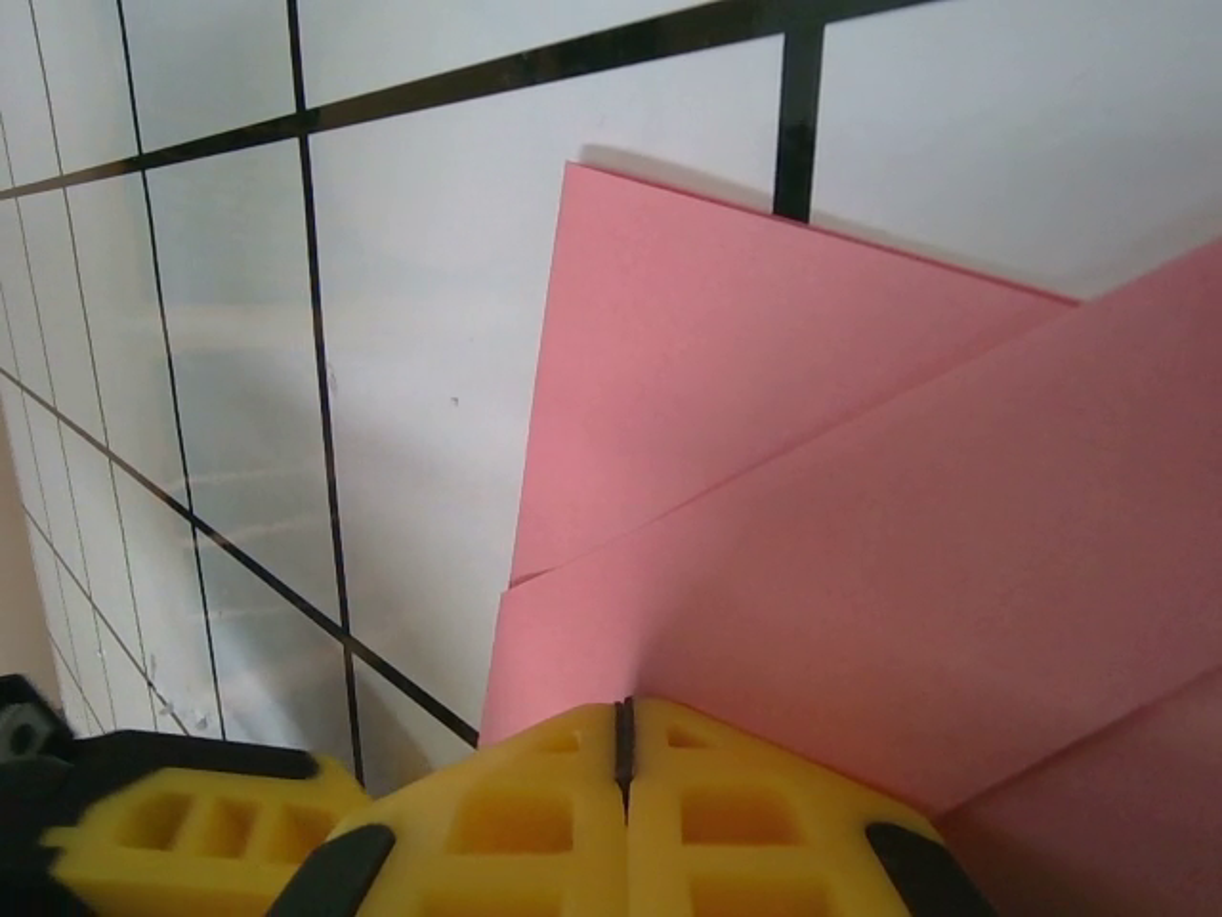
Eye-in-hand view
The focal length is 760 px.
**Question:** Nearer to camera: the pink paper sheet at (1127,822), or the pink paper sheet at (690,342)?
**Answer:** the pink paper sheet at (1127,822)

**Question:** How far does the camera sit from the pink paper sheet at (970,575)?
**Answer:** 6.2 cm

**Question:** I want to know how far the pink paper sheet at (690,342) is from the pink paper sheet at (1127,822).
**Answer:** 5.5 cm

